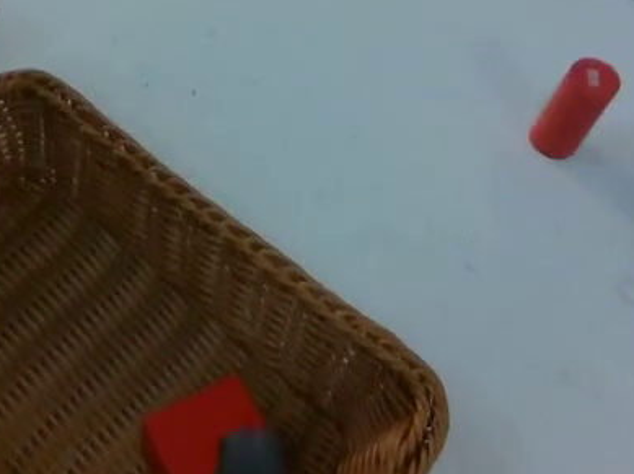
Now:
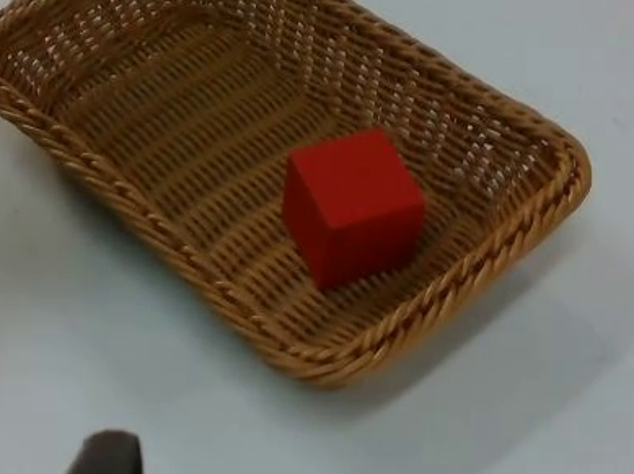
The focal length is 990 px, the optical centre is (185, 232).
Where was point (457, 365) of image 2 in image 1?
out of view
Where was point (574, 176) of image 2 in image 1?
[432, 423]
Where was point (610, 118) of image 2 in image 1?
[461, 261]
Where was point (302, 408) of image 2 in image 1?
out of view
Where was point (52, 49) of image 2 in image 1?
out of view
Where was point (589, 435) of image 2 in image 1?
out of view
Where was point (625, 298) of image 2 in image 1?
out of view
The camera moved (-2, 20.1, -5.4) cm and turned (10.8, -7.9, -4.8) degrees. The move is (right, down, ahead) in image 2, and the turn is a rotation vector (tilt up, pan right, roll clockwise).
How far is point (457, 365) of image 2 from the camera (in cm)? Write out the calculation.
In image 1: out of view, so can't triangulate
Depth by eye ~ 46.1 cm
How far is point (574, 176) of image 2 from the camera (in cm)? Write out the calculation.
In image 1: (432, 423)
Lens distortion: small
With the camera's turn undone = (432, 423) rotated by (-10.8, 7.9, 4.8) degrees = (576, 670)
Shift in y = 670 - 176 = 494 px
Pixels from centre = 670 - 232 = 438 px
Depth = (focal length * move down - pixels from centre * move ahead) / shift = (990 * 20.1 - 438 * (-5.4)) / 494 = (19899 - (-2365.2)) / 494 = 22264.2 / 494 = 45.1 cm
